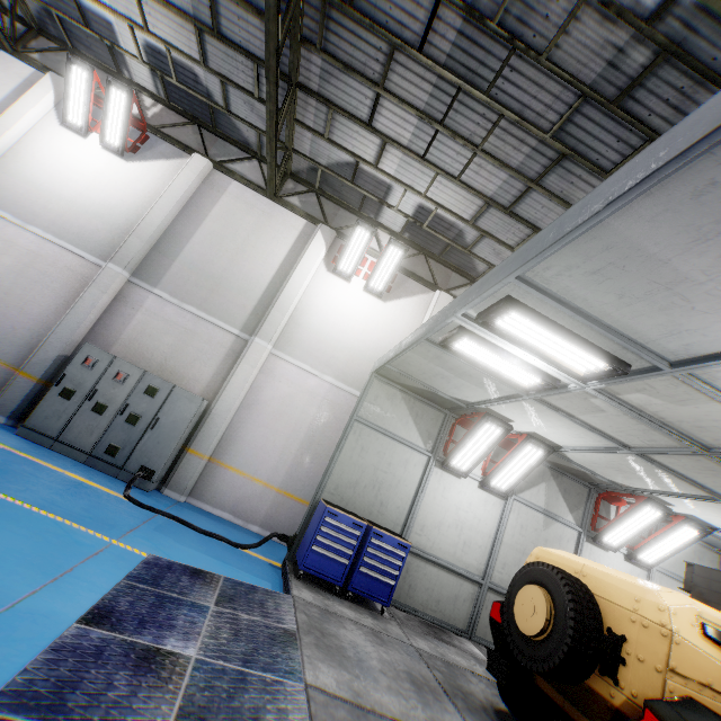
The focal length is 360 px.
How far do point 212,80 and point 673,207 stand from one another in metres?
10.7

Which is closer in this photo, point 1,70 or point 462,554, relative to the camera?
point 462,554

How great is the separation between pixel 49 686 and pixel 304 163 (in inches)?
435

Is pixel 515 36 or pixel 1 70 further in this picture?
pixel 1 70

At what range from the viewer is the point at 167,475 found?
8266mm

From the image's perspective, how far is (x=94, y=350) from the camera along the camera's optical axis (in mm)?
7887

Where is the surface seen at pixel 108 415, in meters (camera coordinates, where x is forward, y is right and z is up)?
(7.69, -5.37, -1.17)

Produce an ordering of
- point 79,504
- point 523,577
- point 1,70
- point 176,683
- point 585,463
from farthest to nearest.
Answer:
point 1,70 → point 585,463 → point 79,504 → point 523,577 → point 176,683

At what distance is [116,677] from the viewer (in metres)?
2.54

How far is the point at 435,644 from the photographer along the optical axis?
19.3 ft

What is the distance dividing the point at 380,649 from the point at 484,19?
9380mm

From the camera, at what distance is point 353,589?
6055mm

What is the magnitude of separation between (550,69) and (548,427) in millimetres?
6055

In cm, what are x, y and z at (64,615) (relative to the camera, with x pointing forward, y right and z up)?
(299, -245, -212)

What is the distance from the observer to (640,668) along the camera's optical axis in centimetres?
315

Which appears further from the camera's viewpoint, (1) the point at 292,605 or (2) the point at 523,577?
(1) the point at 292,605

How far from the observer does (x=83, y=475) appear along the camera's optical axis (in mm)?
6688

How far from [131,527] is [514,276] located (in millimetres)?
6193

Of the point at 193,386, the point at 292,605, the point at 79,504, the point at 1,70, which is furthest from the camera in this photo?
the point at 1,70

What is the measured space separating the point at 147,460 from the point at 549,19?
418 inches

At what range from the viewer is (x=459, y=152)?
314 inches

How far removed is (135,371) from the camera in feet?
26.2

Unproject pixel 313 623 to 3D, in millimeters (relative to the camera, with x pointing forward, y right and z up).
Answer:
(4520, -586, -3298)
